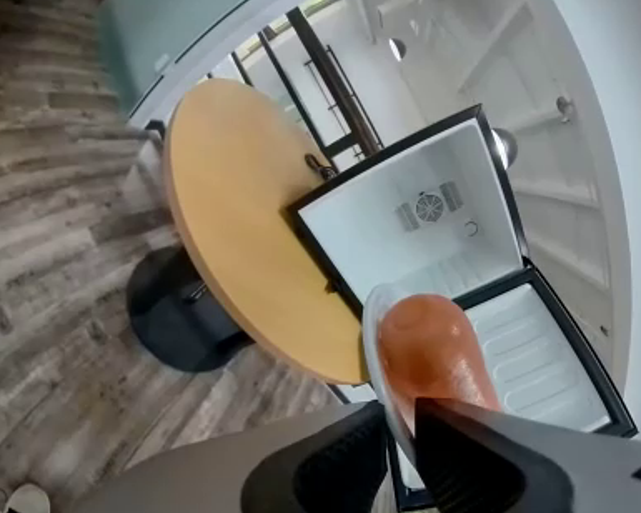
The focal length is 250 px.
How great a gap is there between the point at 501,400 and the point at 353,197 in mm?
648

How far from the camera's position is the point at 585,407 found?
0.222 metres

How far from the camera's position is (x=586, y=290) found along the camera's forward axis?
8.051ft

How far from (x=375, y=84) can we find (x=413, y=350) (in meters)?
5.131

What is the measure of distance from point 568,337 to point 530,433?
0.494m

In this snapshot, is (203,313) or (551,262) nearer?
(203,313)

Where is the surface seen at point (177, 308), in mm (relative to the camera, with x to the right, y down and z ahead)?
(-608, 206, 1043)

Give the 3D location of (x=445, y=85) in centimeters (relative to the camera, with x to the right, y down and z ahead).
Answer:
(198.6, -311.3, 363.0)

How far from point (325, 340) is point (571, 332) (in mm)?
514

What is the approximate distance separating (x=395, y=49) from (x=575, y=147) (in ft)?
11.044

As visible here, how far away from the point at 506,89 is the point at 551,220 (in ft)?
7.563

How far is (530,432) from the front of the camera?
0.048 meters

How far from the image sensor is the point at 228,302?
0.377 meters

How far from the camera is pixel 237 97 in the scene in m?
0.660

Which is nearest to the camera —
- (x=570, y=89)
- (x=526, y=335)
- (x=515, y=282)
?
(x=526, y=335)

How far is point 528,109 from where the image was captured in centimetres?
255.8

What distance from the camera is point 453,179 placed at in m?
0.641

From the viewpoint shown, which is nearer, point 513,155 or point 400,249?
point 400,249

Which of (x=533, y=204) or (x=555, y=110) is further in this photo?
(x=533, y=204)

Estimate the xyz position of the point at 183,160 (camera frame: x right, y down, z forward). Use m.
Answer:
(-0.228, -0.154, 0.405)

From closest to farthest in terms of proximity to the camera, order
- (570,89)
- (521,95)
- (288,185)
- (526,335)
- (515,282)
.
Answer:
(526,335), (515,282), (288,185), (570,89), (521,95)

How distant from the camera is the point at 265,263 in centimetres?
48.3

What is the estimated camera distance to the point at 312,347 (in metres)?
0.476
